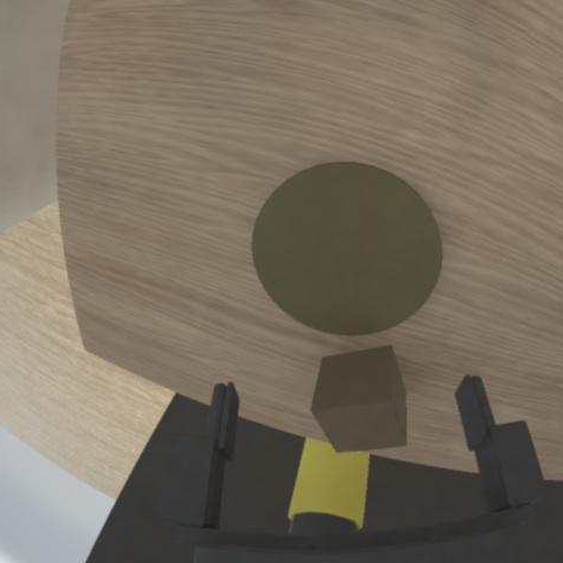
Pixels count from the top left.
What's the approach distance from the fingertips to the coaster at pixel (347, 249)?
7.6 centimeters
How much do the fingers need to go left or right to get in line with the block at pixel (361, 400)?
right by 1.1 centimeters
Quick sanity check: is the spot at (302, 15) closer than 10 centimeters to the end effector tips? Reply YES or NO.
NO
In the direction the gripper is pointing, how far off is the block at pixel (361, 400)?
2.3 centimeters
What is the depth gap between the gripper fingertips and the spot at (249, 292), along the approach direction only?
8.3 centimeters
